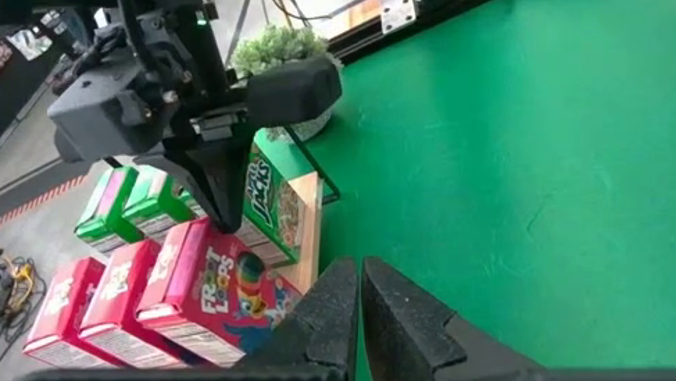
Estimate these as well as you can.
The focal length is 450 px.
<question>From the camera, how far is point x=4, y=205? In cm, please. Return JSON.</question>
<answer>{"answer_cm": 349.7}</answer>
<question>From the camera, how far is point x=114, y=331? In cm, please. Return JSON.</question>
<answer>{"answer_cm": 28.3}</answer>
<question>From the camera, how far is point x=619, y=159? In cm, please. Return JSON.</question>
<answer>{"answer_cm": 37.4}</answer>
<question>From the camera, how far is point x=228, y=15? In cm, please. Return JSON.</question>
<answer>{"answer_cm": 354.3}</answer>
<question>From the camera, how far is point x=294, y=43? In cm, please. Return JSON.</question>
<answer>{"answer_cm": 51.8}</answer>
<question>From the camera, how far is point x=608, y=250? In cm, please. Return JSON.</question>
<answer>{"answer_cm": 33.2}</answer>
